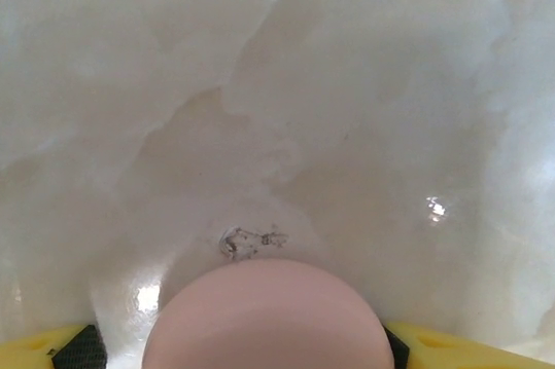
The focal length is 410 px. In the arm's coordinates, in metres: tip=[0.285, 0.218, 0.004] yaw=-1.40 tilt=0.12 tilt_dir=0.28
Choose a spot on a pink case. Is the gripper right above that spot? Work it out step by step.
Pink case: pixel (267, 351)
Going straight down, the gripper lands at: (233, 342)
Error right in the picture ≈ 0.006 m
Error up in the picture ≈ 0.012 m (measured parallel to the ground, though from here the point appears below the landing spot)
Picture right, in the arm's axes = (cos(yaw), sin(yaw)) = (cos(-1.40), sin(-1.40)) = (0.170, -0.985)
Picture up, in the arm's axes = (-sin(yaw), cos(yaw)) = (0.985, 0.170)
Move = error right * picture right + error up * picture up = 0.006 * (0.170, -0.985) + 0.012 * (0.985, 0.170) = (0.013, -0.004) m
New position = tip + move = (0.285, 0.218) + (0.013, -0.004) = (0.298, 0.214) m
Distance to move = sqrt(0.013^2 + (-0.004)^2) = 0.014 m
Lined up (within 0.02 m)? 0.014 < 0.02, so yes
